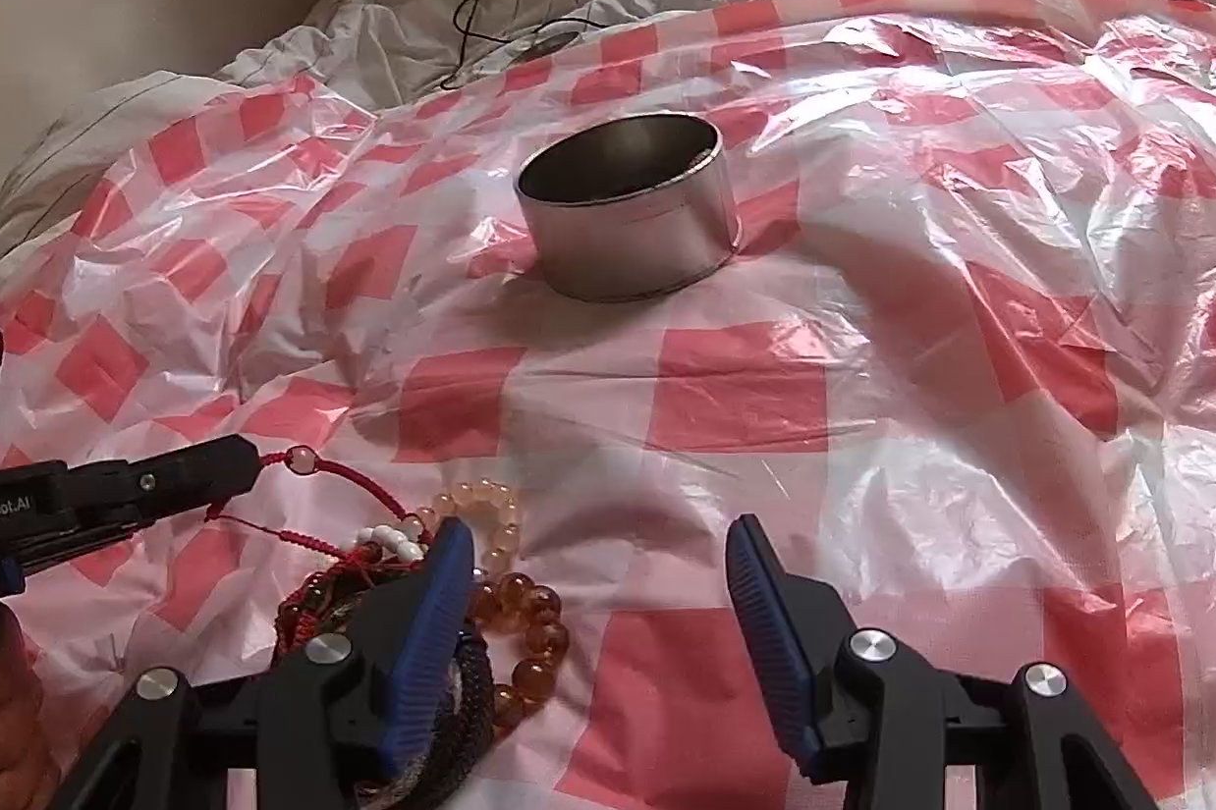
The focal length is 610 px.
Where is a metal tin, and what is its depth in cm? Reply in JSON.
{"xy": [627, 206], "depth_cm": 22.9}
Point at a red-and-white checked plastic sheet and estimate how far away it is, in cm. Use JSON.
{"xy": [1030, 361], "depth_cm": 14.3}
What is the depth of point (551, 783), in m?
0.121
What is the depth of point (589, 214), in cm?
23.4
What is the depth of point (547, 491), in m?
0.195
